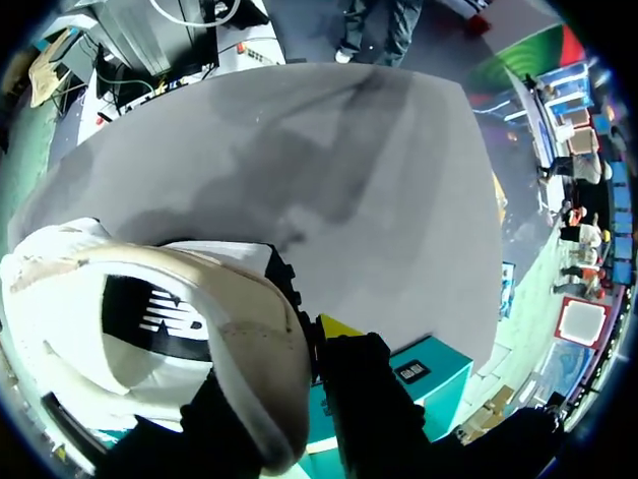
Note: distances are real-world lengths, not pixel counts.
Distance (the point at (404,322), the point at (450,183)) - 31.9 centimeters
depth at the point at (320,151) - 33.3 centimeters
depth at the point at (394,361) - 36.0 centimeters
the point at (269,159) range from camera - 31.4 centimeters
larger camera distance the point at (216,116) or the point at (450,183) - the point at (450,183)
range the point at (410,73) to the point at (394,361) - 65.6 centimeters
